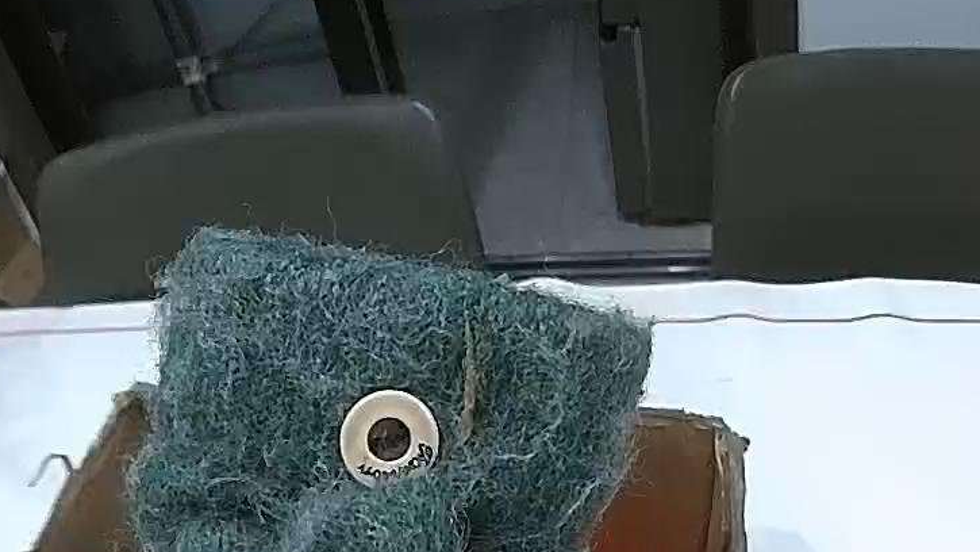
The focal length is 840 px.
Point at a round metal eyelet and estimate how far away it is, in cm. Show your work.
Pixel: (388, 437)
Edges: (339, 446), (435, 421)
Span in pixels = sqrt((435 - 339)^2 + (446 - 421)^2) = 99 px
Real span: about 1.1 cm
Depth = focal length * real span / span in pixels = 840 * 1.1 / 99 = 9.3 cm
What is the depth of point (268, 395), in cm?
9.9
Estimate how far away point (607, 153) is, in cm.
202.3
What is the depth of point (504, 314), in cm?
9.4
